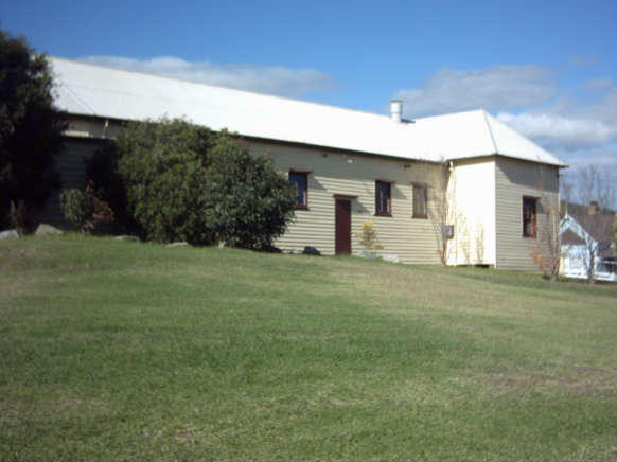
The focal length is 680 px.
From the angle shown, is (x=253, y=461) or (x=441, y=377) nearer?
(x=253, y=461)

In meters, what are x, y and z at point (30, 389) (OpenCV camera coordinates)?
(-2.65, 1.51, 6.49)

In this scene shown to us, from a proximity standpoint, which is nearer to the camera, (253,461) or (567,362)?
(253,461)

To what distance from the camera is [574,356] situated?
9.89 m

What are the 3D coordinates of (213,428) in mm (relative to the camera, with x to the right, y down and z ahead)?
(-823, 1715, 5929)

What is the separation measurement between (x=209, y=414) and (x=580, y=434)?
3.68m

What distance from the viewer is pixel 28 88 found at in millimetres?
16852

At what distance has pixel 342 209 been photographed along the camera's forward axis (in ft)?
85.6

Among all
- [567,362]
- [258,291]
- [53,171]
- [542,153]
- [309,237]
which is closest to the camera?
[567,362]

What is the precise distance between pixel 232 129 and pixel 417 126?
12416 millimetres

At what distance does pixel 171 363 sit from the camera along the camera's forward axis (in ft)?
24.4

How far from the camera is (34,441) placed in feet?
17.8

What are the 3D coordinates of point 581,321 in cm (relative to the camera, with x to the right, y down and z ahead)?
(530, 176, 1327)

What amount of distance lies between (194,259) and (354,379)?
7729 millimetres

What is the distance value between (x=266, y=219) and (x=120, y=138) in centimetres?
494

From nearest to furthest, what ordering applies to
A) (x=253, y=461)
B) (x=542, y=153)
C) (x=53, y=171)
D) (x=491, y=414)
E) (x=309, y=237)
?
1. (x=253, y=461)
2. (x=491, y=414)
3. (x=53, y=171)
4. (x=309, y=237)
5. (x=542, y=153)

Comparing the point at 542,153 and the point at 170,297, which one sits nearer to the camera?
the point at 170,297

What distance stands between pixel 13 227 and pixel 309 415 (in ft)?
43.5

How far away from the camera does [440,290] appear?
14.9 meters

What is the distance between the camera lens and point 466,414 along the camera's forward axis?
691cm

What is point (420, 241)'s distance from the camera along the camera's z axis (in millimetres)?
28669

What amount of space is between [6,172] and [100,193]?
2714 mm

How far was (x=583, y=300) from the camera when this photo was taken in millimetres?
17272
